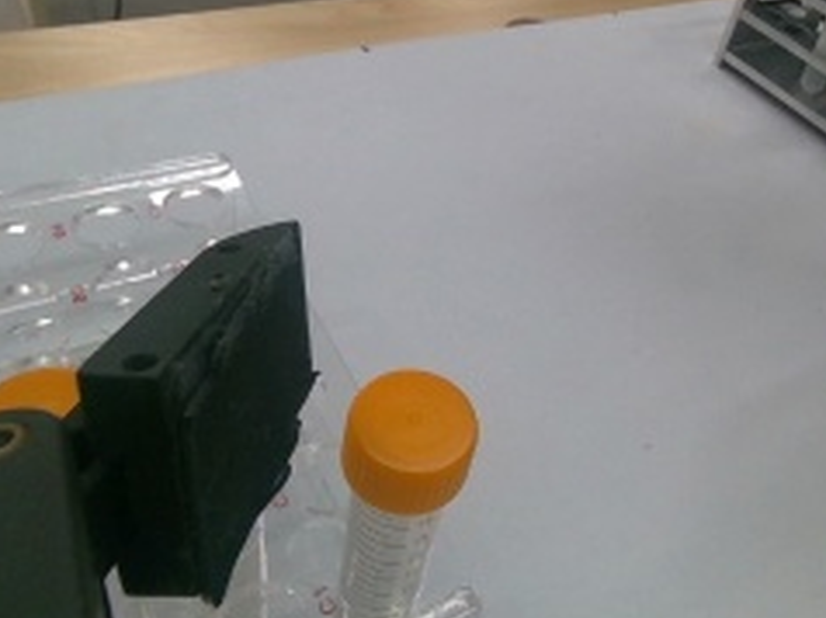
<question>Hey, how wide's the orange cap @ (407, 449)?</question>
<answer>Roughly 20 millimeters</answer>
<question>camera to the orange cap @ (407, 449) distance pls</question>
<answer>Roughly 114 millimeters</answer>
